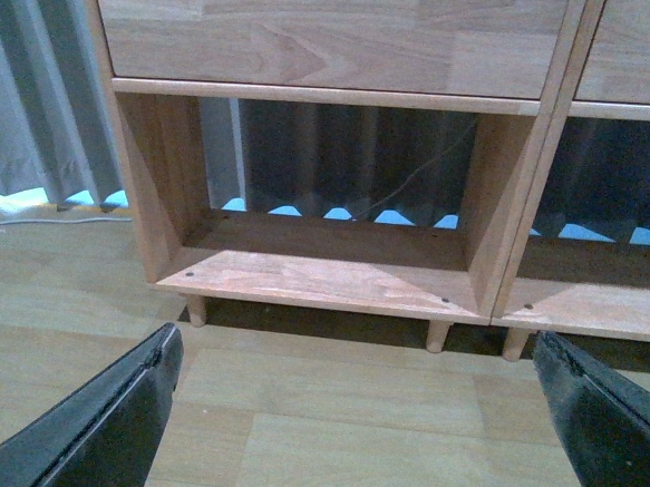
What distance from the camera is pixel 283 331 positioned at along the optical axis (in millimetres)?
838

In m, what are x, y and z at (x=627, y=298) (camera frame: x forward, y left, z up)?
(0.765, -0.518, -0.094)

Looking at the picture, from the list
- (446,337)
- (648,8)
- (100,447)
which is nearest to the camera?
(100,447)

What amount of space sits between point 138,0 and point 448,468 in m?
0.727

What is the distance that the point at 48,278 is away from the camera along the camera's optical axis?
3.141 ft

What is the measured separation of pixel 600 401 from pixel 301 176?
92.3 centimetres

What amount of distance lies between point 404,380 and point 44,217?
99.6 centimetres

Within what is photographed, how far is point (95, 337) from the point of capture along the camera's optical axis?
820 millimetres

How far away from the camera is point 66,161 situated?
1147mm

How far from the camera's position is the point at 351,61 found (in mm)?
519

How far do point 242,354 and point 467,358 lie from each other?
1.334 ft

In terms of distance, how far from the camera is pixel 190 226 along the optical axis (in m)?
0.870

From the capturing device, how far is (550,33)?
49.1 cm

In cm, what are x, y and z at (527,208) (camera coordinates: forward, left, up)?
(60.7, -27.5, 4.7)

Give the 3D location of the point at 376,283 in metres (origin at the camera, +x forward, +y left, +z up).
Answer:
(0.779, -0.089, -0.070)

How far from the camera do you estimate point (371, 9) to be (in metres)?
0.489

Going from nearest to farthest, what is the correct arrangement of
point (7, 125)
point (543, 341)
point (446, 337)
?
point (543, 341) < point (446, 337) < point (7, 125)

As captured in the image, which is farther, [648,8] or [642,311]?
[642,311]

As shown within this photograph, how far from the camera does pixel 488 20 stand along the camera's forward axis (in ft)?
1.590

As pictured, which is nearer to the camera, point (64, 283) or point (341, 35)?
point (341, 35)

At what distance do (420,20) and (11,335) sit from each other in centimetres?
86.8

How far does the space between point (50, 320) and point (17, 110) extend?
0.523 metres

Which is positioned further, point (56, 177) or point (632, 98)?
point (56, 177)
